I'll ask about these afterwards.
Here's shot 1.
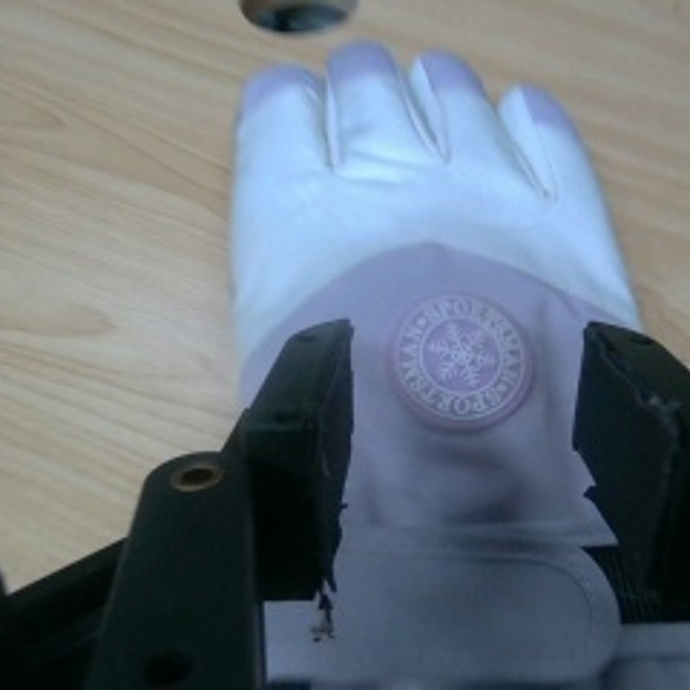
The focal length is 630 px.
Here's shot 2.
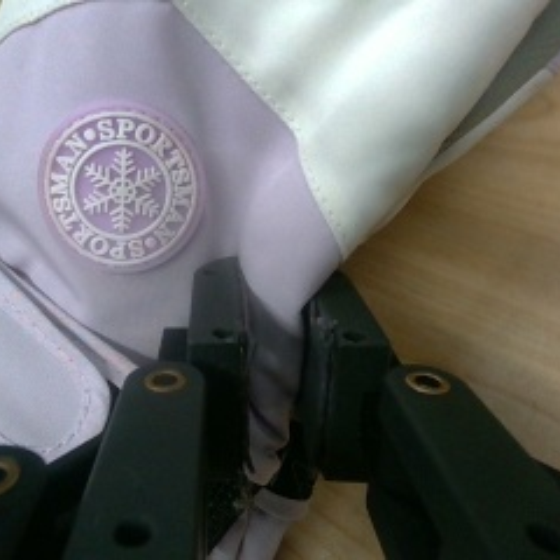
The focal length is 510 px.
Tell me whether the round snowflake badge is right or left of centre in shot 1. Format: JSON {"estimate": "right"}
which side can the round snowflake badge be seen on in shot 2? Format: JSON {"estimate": "left"}
